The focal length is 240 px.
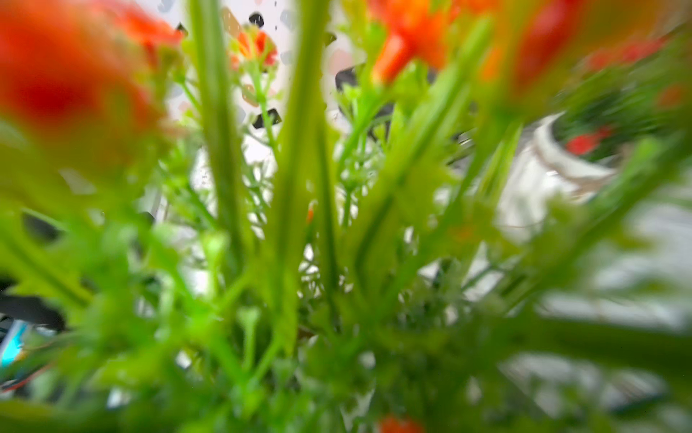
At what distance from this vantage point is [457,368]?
0.225 ft

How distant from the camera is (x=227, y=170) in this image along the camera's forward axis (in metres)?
0.05

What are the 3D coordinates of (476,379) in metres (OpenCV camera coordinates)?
(0.029, 0.033, 0.053)

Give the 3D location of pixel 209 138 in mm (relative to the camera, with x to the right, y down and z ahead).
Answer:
(-24, -13, 45)

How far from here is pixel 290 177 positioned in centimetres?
4.6

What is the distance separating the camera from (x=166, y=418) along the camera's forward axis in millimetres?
56

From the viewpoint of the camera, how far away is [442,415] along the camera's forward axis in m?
0.06

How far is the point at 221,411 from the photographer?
0.236ft

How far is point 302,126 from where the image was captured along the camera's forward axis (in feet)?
0.14

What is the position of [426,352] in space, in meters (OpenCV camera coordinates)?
(0.020, 0.030, 0.056)

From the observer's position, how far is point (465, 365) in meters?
0.05

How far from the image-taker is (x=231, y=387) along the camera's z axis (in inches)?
2.92
